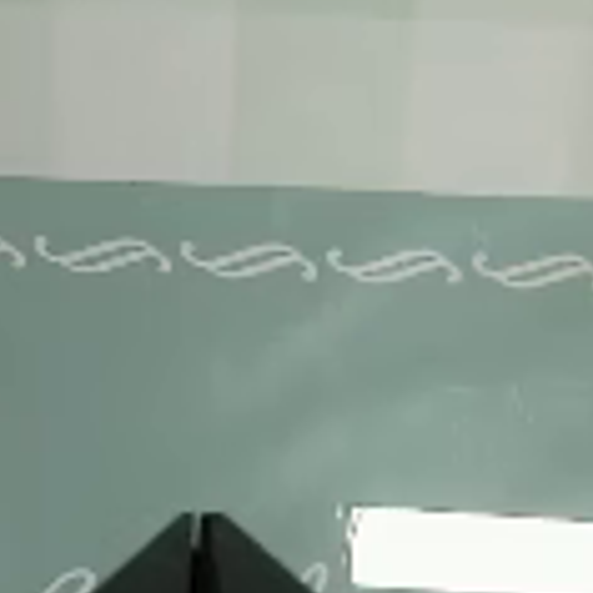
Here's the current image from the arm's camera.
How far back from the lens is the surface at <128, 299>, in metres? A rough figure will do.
0.30 m
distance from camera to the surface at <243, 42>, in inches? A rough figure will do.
11 in
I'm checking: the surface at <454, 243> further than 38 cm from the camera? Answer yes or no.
no
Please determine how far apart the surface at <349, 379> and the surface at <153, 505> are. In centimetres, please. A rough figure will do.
7 cm
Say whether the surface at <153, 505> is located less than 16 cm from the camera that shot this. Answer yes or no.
no
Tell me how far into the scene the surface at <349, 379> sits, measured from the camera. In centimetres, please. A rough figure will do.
32 cm
